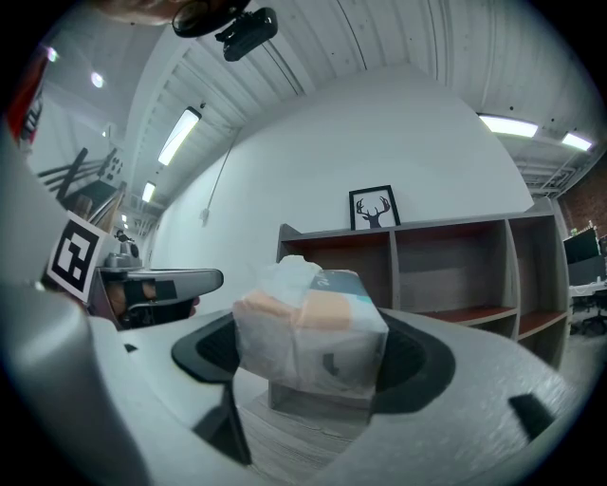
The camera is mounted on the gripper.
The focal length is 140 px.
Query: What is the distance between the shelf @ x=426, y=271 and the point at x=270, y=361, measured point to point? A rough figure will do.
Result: 45 centimeters
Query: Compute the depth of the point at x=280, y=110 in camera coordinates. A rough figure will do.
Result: 111 centimeters
